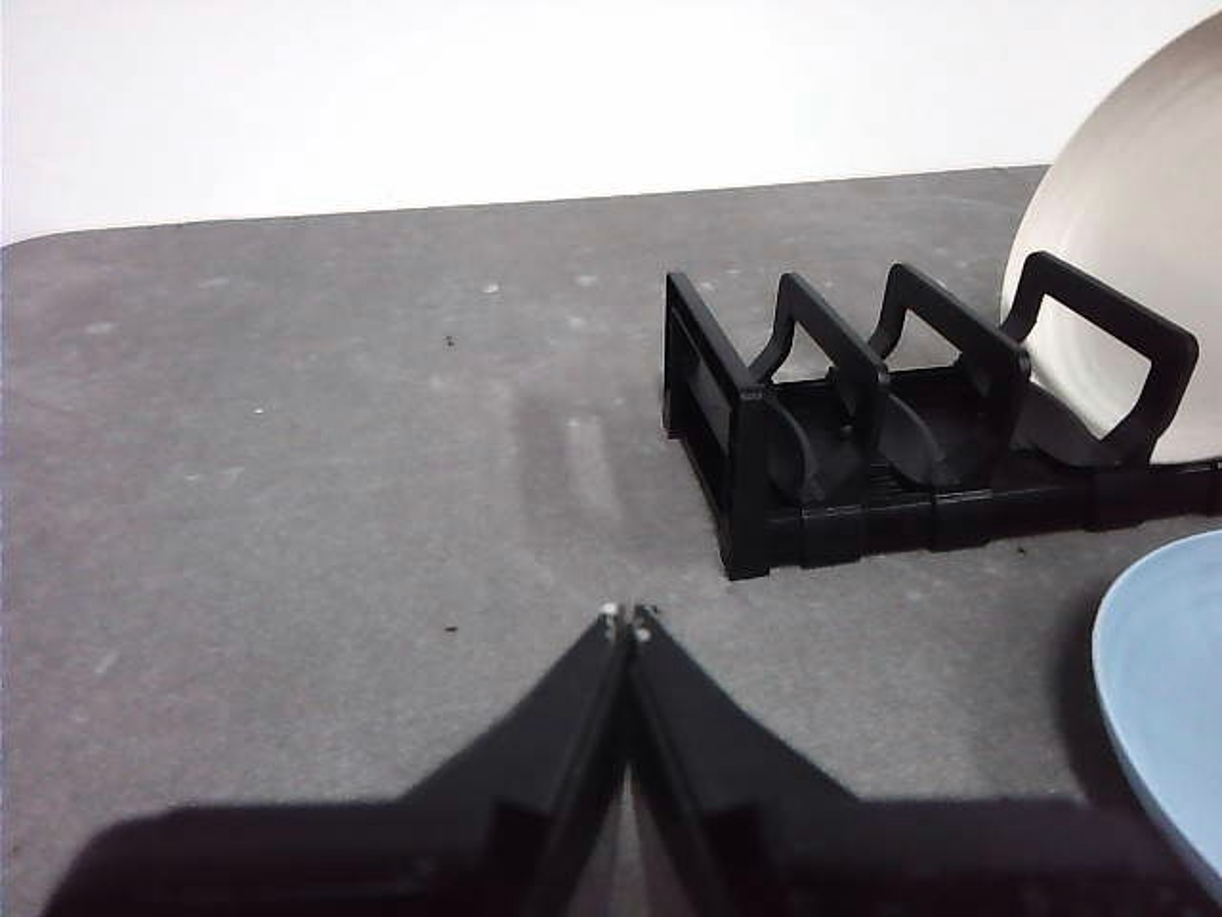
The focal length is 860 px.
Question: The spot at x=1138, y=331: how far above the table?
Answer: 70 mm.

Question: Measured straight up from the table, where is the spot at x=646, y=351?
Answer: 0 mm.

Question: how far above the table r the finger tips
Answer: 119 mm.

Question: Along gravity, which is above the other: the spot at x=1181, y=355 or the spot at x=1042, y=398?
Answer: The spot at x=1181, y=355.

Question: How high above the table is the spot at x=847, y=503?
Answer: 21 mm.

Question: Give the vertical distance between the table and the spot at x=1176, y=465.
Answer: 25 mm.

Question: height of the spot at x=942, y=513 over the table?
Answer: 16 mm.

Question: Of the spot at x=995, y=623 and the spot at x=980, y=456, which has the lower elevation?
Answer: The spot at x=995, y=623.

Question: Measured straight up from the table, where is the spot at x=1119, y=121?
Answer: 128 mm.

